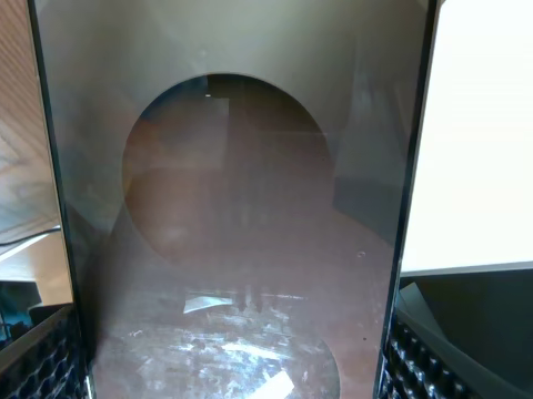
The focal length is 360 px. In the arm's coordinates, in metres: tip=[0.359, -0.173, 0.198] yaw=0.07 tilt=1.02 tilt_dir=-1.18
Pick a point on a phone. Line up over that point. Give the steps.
Phone: pixel (233, 222)
Going straight down, the gripper lands at: (237, 327)
Error right in the picture ≈ 0.011 m
Error up in the picture ≈ 0.018 m
Picture right, in the arm's axes = (cos(yaw), sin(yaw)) = (cos(0.07), sin(0.07)) = (0.998, 0.070)
Picture up, in the arm's axes = (-sin(yaw), cos(yaw)) = (-0.070, 0.998)
Move = error right · picture right + error up · picture up = 0.011 · (0.998, 0.070) + 0.018 · (-0.070, 0.998) = (0.010, 0.019) m
Target = tip + move = (0.359, -0.173) + (0.010, 0.019) = (0.369, -0.154) m
Distance to move = √(0.010² + 0.019²) = 0.021 m
Lined up before the move (within 0.02 m)? 0.021 ≥ 0.02, so no
